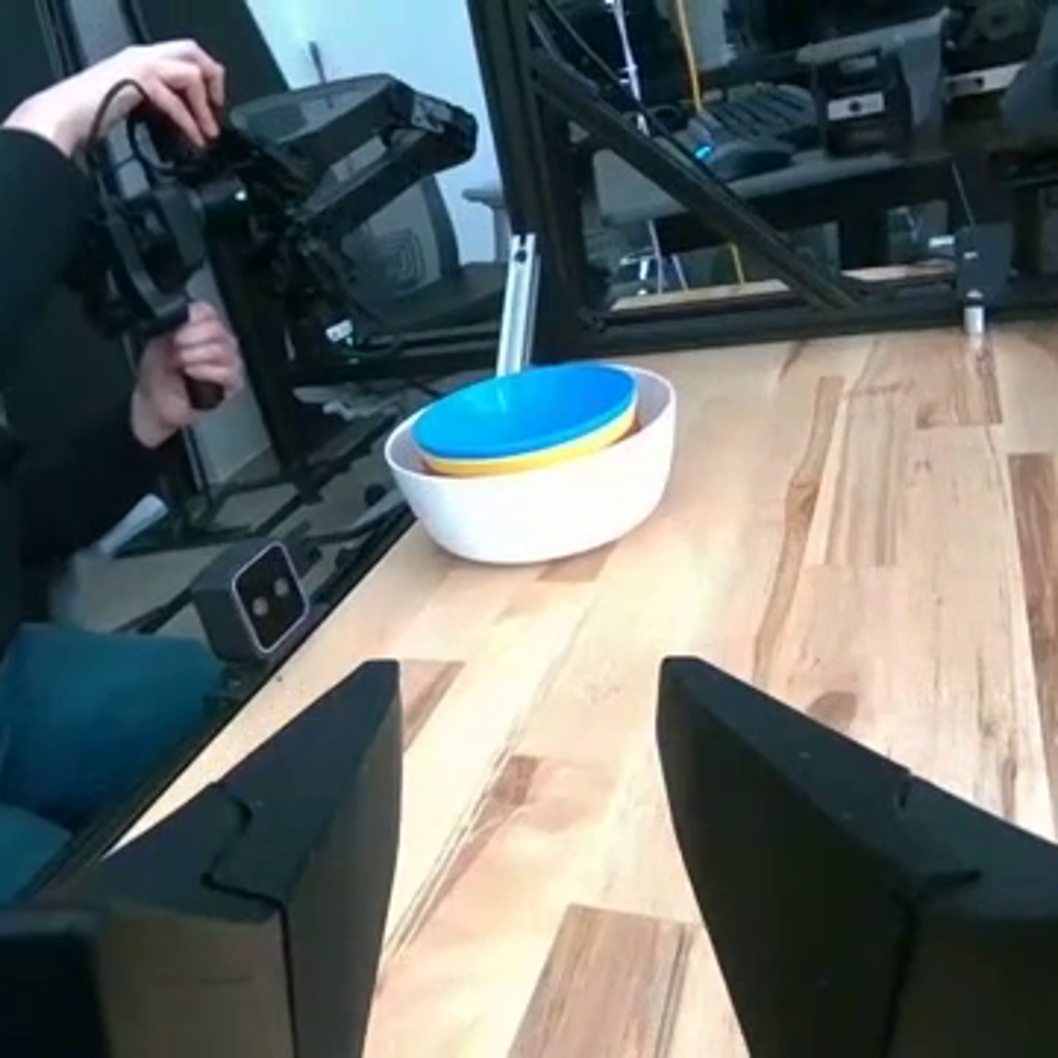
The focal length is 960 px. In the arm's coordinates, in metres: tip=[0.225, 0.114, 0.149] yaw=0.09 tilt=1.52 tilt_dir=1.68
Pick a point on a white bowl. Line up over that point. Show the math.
White bowl: pixel (542, 483)
Going straight down, the gripper lands: below the image
Offset right in the image: about 0.006 m
Offset up in the image: about 0.348 m
Image right, in the arm's axes = (cos(yaw), sin(yaw)) = (cos(0.09), sin(0.09)) = (0.996, 0.090)
Image up, in the arm's axes = (-sin(yaw), cos(yaw)) = (-0.090, 0.996)
Move = offset right * image right + offset up * image up = 0.006 * (0.996, 0.090) + 0.348 * (-0.090, 0.996) = (-0.025, 0.347) m
Target = tip + move = (0.225, 0.114) + (-0.025, 0.347) = (0.200, 0.461) m
Length of the move = sqrt((-0.025)^2 + 0.347^2) = 0.348 m
Lined up before the move (within 0.02 m)? 0.348 >= 0.02, so no
